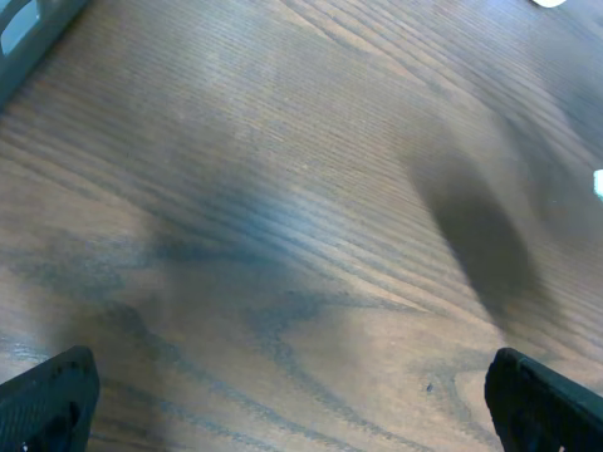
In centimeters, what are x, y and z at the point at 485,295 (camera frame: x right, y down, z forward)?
(12.1, 4.6, 27.1)

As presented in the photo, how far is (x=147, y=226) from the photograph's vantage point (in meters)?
0.193

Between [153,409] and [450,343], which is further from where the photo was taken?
[450,343]

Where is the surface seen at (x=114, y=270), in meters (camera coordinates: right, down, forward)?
(-0.084, 0.020, 0.180)

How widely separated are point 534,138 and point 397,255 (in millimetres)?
199

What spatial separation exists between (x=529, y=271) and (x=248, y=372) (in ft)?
0.718

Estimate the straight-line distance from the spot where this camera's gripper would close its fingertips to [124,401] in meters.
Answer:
0.107

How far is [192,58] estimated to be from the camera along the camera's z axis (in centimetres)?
23.7

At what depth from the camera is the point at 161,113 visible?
0.709ft

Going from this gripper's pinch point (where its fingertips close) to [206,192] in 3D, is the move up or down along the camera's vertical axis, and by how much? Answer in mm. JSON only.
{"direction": "up", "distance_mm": 51}

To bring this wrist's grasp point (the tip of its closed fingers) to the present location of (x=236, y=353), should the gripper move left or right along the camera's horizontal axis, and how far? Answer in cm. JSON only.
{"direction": "left", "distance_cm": 2.7}

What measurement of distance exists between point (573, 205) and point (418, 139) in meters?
0.159

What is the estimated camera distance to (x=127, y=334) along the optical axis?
0.572 feet

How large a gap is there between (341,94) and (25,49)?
181mm

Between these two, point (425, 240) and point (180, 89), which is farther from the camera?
point (425, 240)

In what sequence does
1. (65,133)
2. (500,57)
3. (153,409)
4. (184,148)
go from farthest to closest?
1. (500,57)
2. (184,148)
3. (65,133)
4. (153,409)

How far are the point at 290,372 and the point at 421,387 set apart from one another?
7.9 centimetres

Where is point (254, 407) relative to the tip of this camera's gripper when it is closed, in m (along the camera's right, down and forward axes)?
(-0.018, 0.050, 0.092)

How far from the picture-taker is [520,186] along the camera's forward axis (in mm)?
325

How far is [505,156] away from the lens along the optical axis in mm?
330

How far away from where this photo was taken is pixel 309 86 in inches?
10.59

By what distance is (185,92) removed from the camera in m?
0.227

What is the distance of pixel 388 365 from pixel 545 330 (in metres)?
0.134

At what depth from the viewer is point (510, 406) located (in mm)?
88

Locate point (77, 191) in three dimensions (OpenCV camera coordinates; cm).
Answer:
(-10.4, -1.6, 18.5)

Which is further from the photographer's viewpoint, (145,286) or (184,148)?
(184,148)

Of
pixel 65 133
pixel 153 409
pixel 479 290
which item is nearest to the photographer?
pixel 153 409
